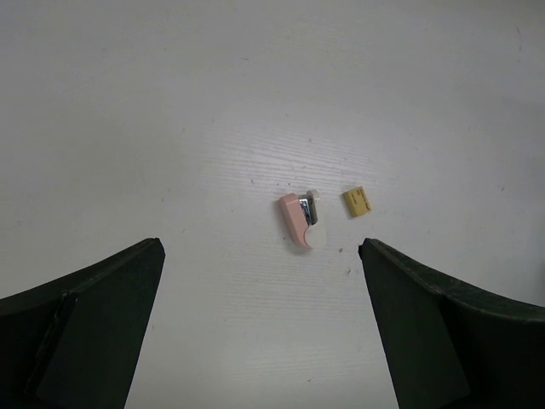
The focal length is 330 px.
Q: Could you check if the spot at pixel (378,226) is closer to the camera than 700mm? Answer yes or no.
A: yes
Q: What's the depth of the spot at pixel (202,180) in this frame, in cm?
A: The camera is 35.7cm from the spot at pixel (202,180).
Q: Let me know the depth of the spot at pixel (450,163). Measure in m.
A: The spot at pixel (450,163) sits about 0.454m away.
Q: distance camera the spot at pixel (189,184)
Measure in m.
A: About 0.353m from the camera.
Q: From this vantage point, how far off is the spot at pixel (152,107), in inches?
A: It's roughly 13.9in from the lens.
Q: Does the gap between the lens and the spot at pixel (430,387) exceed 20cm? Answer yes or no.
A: no
